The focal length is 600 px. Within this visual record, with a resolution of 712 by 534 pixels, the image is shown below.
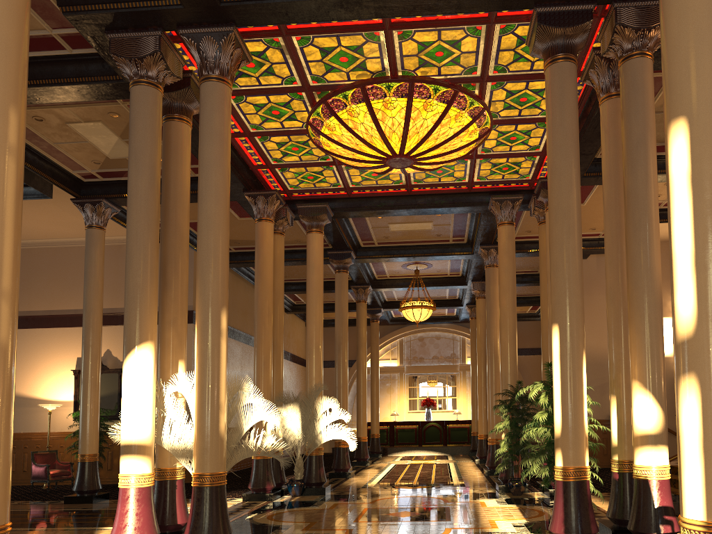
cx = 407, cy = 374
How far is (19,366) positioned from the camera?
612 inches

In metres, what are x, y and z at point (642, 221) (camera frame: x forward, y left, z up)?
(6.45, -2.52, 1.63)

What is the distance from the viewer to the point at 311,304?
12343 millimetres

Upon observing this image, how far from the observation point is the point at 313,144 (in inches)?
397

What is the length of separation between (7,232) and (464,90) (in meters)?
6.85

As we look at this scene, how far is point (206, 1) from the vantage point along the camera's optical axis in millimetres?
6375

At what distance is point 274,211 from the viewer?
11.8m

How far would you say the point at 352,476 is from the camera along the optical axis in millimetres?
15680

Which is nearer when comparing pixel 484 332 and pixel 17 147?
pixel 17 147

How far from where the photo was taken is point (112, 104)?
8919 mm

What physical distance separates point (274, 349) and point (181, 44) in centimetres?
598

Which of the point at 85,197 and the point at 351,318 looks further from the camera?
the point at 351,318

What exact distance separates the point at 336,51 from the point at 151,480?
5.73m

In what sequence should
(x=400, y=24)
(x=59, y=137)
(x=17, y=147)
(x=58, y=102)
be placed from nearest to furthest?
(x=17, y=147) → (x=400, y=24) → (x=58, y=102) → (x=59, y=137)

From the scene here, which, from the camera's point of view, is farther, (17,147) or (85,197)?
(85,197)

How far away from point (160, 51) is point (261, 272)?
199 inches

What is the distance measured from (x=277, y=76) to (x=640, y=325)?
5893mm

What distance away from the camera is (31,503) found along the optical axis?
454 inches

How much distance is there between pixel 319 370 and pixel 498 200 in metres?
4.94

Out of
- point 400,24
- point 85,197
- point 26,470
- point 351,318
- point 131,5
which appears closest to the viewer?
point 131,5

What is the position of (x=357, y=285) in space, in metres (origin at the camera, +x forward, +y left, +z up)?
(19.80, 1.57, 2.92)

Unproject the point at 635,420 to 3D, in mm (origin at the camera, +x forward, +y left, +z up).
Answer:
(6396, -2464, -482)

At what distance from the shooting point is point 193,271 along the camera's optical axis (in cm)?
1543
